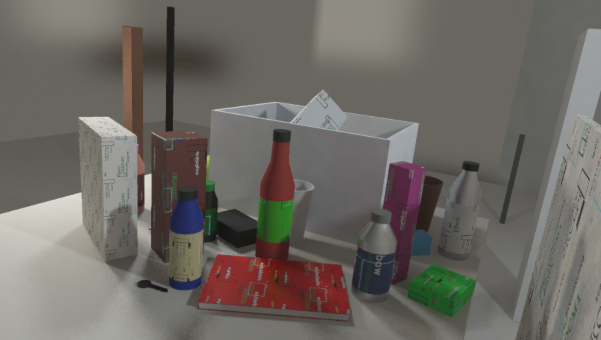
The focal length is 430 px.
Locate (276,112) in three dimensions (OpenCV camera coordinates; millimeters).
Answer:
(-67, -162, 1202)

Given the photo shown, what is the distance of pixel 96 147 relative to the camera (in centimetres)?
68.5

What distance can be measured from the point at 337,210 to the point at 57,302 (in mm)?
502

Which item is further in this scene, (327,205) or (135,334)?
(327,205)

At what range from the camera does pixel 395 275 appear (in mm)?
713

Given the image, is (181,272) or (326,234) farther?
(326,234)

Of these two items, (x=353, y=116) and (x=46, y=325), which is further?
(x=353, y=116)

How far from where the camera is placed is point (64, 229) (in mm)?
804

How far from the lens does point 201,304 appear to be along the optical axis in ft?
1.97

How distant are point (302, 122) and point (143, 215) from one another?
38.6cm

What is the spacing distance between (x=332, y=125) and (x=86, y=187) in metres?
0.51

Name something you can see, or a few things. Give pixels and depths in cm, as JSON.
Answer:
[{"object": "book", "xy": [276, 288], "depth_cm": 65.0}, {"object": "bottle", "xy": [461, 214], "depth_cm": 80.9}, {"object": "box", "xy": [109, 185], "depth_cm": 67.4}]

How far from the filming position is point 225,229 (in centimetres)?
81.6

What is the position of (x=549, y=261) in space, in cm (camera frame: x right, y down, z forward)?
(49.5, 18.2, 85.1)

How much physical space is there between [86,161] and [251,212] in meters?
0.35

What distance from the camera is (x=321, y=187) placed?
0.87 m

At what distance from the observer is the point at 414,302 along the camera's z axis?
2.208 ft

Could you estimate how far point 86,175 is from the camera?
76.8cm
